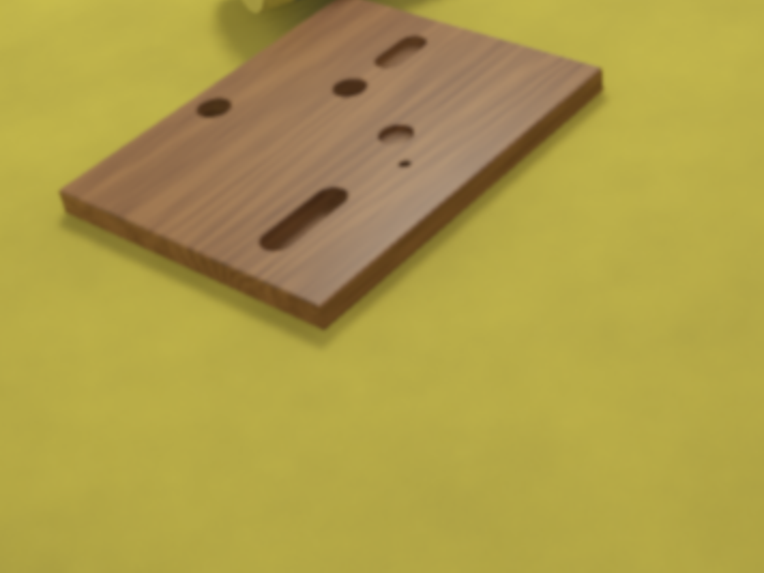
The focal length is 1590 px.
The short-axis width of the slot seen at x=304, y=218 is 0.012 meters.
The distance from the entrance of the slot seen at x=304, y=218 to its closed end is 0.007 meters.
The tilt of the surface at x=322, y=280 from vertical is 90°.
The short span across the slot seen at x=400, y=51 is 0.011 meters.
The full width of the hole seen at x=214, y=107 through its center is 0.013 meters.
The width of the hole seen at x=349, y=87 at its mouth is 0.013 meters.
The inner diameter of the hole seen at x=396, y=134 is 0.013 meters.
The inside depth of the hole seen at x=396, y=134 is 0.003 meters.
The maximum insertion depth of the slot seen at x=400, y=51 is 0.004 meters.
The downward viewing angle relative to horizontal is 38°.
